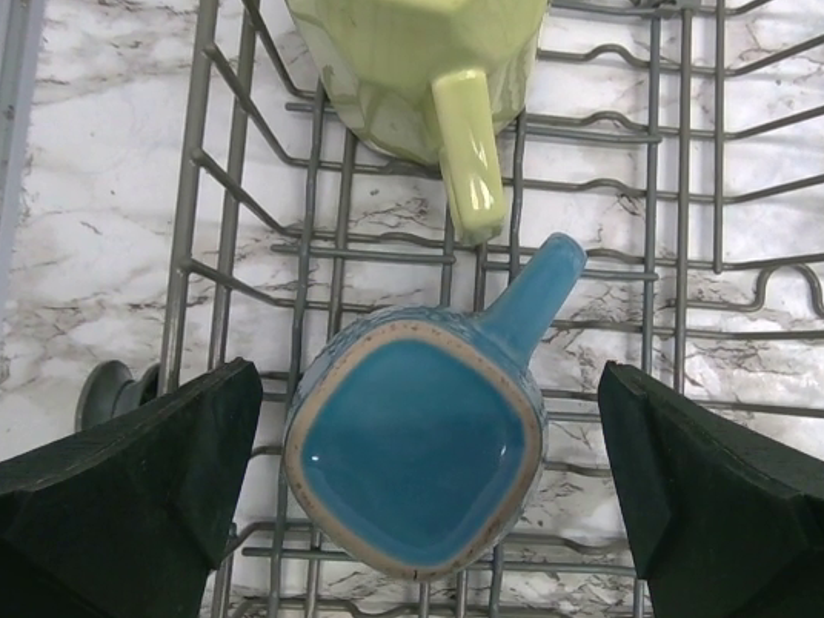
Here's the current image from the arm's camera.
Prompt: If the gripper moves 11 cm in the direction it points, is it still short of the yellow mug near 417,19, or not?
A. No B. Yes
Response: A. No

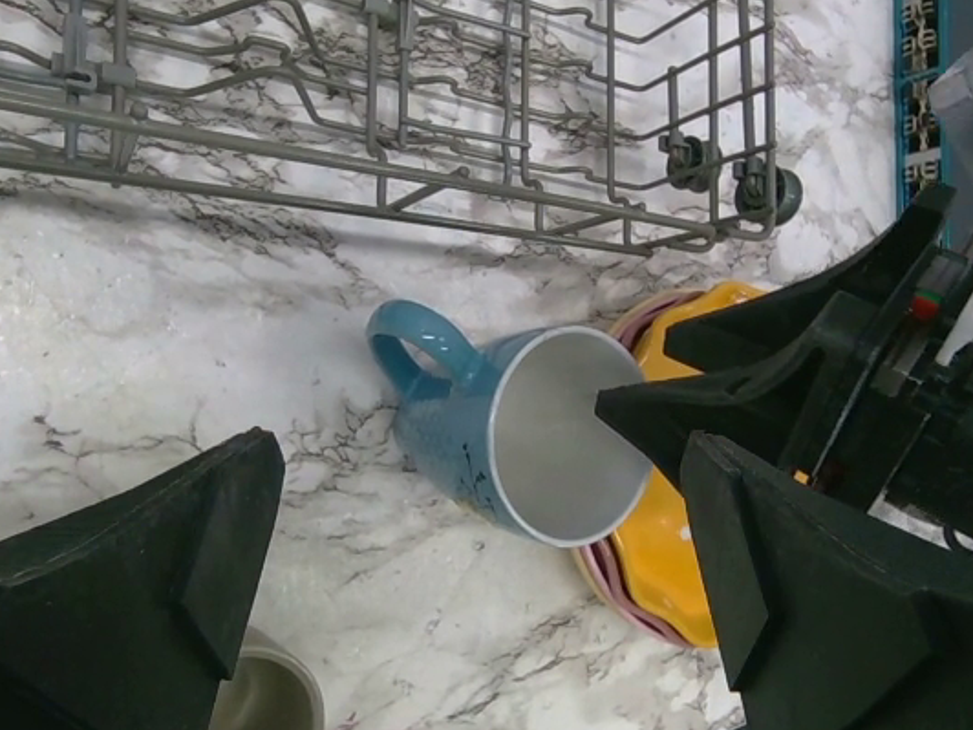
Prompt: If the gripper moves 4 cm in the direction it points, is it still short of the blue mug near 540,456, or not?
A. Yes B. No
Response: A. Yes

